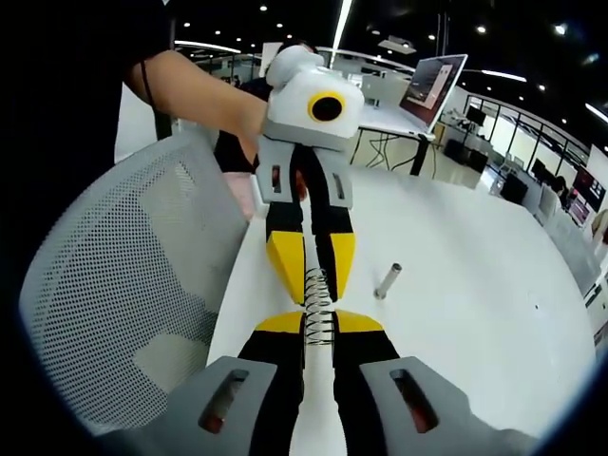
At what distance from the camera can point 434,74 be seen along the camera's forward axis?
0.372m

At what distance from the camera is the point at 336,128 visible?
14.5 centimetres

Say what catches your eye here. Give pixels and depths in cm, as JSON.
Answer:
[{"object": "open laptop", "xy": [432, 85], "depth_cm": 38.1}]

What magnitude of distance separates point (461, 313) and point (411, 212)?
24.3 cm

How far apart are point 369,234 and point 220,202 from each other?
0.783ft

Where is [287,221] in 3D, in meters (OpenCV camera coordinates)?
(-0.017, -0.001, 0.134)

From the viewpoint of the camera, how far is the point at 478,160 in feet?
11.318

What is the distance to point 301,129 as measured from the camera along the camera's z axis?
145mm

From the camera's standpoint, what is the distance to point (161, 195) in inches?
6.69

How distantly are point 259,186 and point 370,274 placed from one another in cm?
19.6

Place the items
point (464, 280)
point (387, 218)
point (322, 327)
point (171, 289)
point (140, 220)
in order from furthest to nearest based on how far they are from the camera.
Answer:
point (387, 218), point (464, 280), point (171, 289), point (140, 220), point (322, 327)

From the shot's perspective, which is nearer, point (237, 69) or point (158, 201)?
point (158, 201)

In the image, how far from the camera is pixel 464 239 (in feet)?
1.127

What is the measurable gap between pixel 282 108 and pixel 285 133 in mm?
22

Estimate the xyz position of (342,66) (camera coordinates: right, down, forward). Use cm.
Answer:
(82.3, -436.5, 427.9)

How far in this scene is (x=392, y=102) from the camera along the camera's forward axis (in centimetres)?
455.7

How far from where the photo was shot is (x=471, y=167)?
361.2 centimetres

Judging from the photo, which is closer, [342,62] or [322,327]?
[322,327]
